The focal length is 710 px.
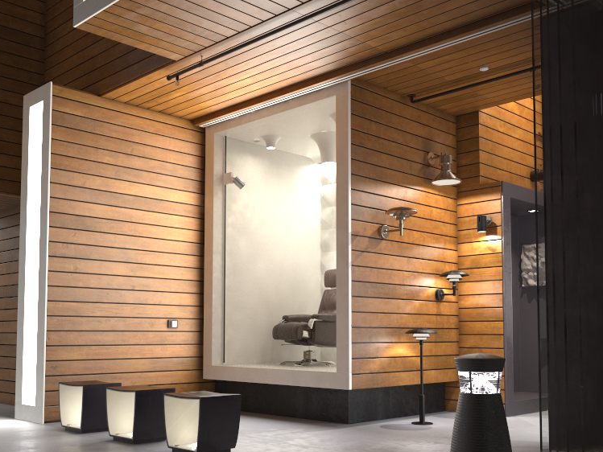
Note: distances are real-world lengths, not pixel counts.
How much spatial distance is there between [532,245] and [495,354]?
68.4 inches

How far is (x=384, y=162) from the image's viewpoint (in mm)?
6647

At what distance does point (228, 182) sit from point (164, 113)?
0.96 meters

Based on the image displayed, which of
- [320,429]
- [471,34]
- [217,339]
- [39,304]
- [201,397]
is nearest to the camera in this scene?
[201,397]

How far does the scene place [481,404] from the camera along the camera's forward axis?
3698 millimetres

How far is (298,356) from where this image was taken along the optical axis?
8.20 metres

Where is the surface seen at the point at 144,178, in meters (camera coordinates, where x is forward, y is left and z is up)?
(7.17, 1.57, 0.47)

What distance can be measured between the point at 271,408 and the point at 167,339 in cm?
128

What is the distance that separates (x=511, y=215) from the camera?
830 cm

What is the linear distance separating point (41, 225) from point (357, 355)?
308cm

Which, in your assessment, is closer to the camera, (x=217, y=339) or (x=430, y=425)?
(x=430, y=425)

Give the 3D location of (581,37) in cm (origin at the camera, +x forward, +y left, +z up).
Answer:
(394, -149, 100)

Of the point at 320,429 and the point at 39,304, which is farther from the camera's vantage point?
the point at 39,304

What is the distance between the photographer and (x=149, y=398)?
5.06 m

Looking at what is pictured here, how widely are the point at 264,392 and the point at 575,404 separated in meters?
3.81

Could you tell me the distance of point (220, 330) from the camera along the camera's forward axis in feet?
24.4

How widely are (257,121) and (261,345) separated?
2.44 meters

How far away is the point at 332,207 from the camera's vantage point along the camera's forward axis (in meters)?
8.63

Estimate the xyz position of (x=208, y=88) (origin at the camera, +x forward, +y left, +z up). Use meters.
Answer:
(6.72, 0.86, 1.27)

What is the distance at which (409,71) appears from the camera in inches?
248

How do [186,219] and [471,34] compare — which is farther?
[186,219]

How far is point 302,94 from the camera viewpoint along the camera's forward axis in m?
6.68

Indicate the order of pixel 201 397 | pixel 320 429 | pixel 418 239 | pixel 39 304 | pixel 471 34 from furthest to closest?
pixel 418 239, pixel 39 304, pixel 320 429, pixel 471 34, pixel 201 397
